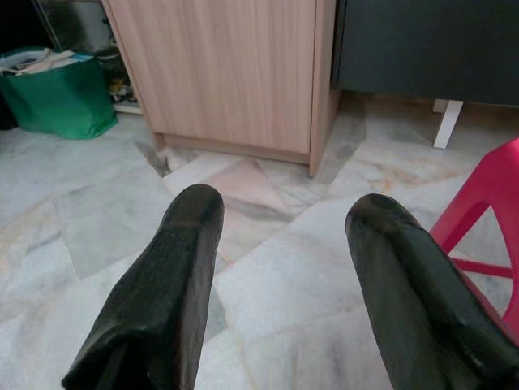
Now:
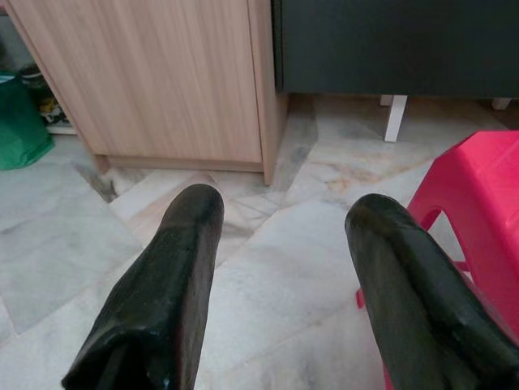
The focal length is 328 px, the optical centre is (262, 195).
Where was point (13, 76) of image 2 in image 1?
[92, 57]
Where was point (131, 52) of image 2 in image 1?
[202, 39]
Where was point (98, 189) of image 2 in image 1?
[154, 164]
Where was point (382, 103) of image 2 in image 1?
[435, 109]
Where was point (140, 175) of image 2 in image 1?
[192, 155]
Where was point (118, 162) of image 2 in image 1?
[174, 141]
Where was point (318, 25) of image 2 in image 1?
[379, 26]
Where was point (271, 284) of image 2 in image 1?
[306, 268]
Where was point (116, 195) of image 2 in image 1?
[169, 171]
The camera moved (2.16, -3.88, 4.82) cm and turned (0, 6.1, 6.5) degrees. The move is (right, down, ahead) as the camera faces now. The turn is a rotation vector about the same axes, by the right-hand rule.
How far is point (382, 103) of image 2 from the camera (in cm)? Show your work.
Same point in image 1: (435, 109)
Lens distortion: small
With the camera's turn undone = (435, 109) rotated by (0, -6.1, -6.5) degrees = (383, 97)
Parallax in y = 97 - 103 = -6 px, too small to triangulate
Depth ≈ 127.9 cm
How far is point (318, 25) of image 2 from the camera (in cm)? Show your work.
Same point in image 1: (379, 26)
Lens distortion: small
With the camera's turn undone = (379, 26) rotated by (0, -6.1, -6.5) degrees = (322, 21)
Parallax in x = 322 - 318 = 4 px, too small to triangulate
Depth ≈ 80.3 cm
